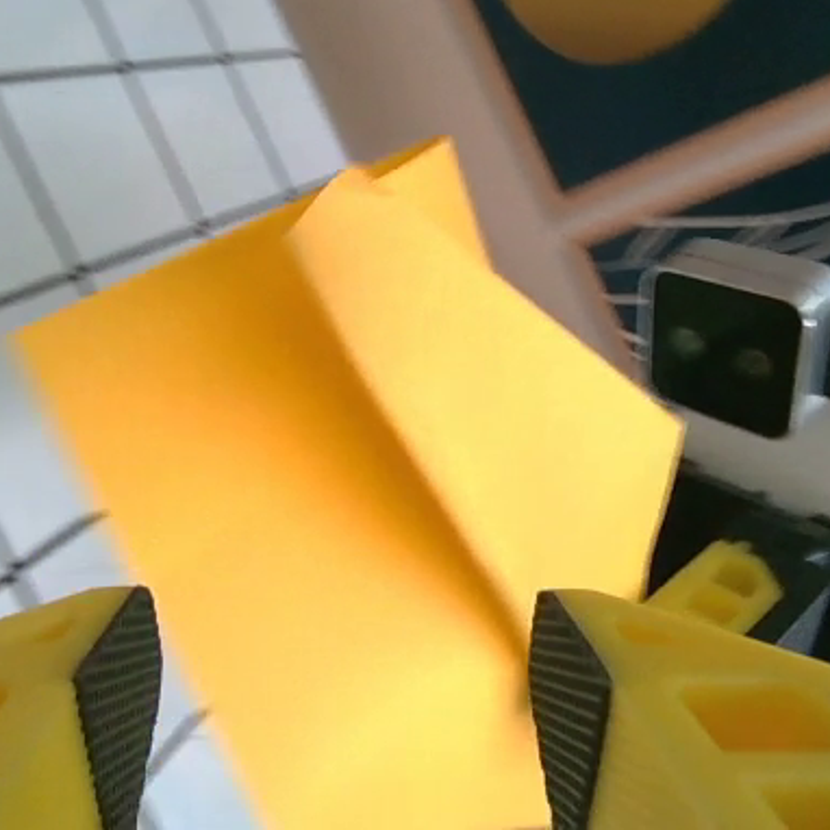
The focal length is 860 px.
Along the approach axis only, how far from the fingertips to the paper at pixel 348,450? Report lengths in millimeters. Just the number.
49
